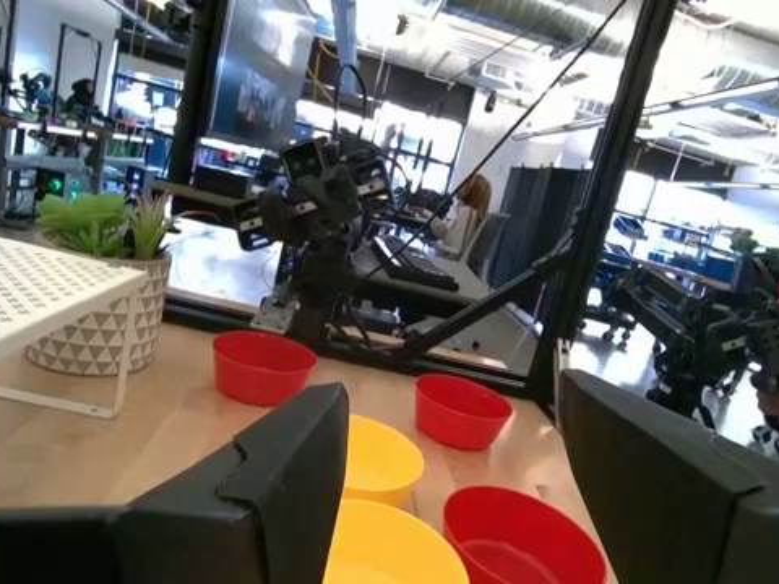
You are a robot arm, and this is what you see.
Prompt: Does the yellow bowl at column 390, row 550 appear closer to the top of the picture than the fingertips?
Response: no

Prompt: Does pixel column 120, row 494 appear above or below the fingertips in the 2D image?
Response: below

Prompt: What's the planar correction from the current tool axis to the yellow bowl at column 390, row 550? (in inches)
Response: left 0.7 in, down 9.2 in

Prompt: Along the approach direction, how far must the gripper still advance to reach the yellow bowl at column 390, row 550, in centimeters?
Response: 18.4 cm

